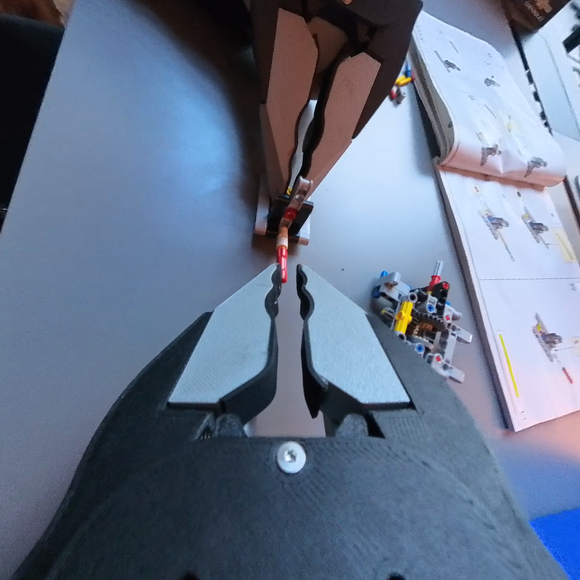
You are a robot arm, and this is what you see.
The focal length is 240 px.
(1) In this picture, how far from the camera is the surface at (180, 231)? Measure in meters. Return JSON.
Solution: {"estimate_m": 0.16}
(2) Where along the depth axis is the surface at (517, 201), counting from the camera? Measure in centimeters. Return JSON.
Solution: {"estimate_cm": 29}
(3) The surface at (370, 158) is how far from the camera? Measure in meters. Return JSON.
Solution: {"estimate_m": 0.24}
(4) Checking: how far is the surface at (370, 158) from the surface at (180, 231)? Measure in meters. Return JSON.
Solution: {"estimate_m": 0.19}
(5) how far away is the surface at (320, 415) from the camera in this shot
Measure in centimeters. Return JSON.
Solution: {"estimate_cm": 16}
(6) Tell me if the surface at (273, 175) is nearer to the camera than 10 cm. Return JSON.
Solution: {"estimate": false}
